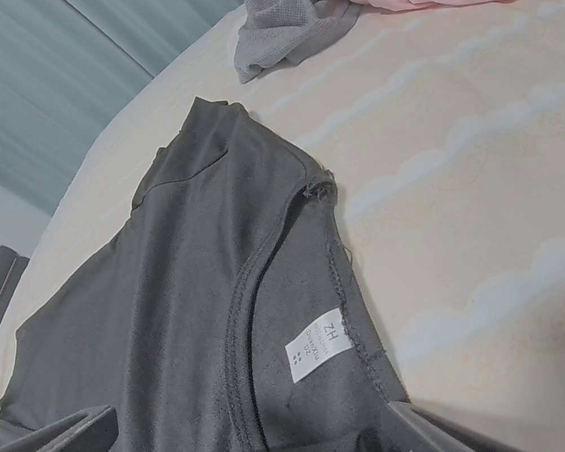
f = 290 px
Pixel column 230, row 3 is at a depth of 1.194 m.
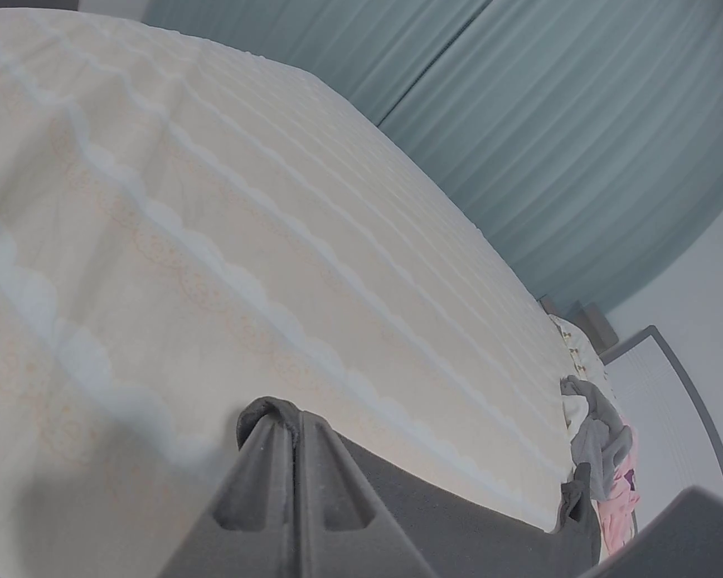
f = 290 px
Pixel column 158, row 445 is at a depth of 0.074 m.
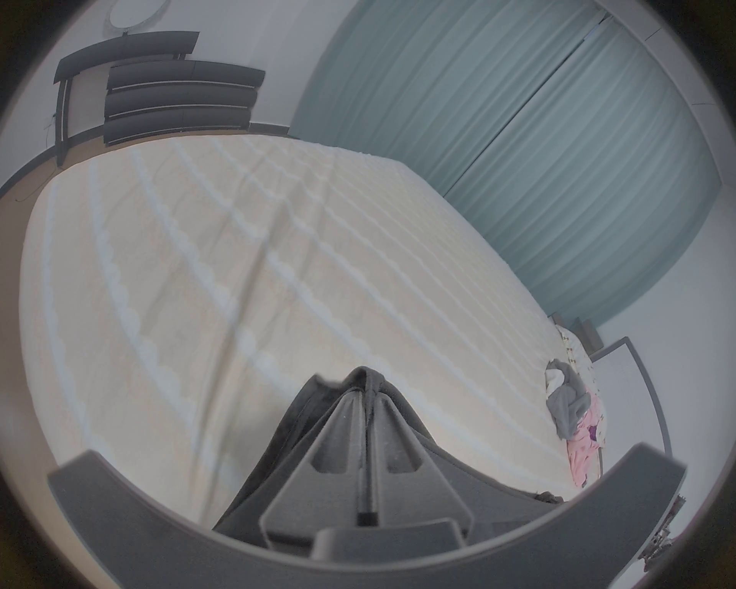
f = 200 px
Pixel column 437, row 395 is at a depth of 0.220 m.
